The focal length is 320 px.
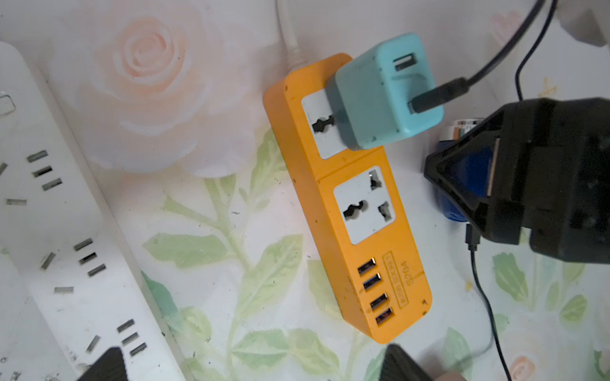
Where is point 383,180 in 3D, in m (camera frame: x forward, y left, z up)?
(0.201, -0.044, 0.006)

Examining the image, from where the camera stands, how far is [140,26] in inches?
6.42

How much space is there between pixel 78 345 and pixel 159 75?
0.437 feet

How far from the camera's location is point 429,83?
15.2 cm

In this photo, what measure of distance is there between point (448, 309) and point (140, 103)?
0.854 feet

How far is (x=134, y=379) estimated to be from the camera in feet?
0.47

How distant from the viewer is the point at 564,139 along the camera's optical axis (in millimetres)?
160

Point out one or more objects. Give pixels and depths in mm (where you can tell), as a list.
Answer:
- teal adapter [379,100]: 151 mm
- orange strip [354,254]: 193 mm
- blue shaver [452,207]

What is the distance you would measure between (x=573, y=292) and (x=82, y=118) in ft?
1.38

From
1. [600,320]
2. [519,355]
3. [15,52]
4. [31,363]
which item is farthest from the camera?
[600,320]

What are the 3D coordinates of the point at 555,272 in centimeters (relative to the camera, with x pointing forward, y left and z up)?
(32.6, -21.9, -6.8)

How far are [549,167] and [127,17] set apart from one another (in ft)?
0.72

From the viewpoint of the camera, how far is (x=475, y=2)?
10.78 inches

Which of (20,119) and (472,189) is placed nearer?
(20,119)

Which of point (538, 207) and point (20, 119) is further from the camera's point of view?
point (538, 207)

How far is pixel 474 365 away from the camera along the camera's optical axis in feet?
0.93

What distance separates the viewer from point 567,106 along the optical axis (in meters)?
0.16

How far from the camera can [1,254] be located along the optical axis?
137 millimetres
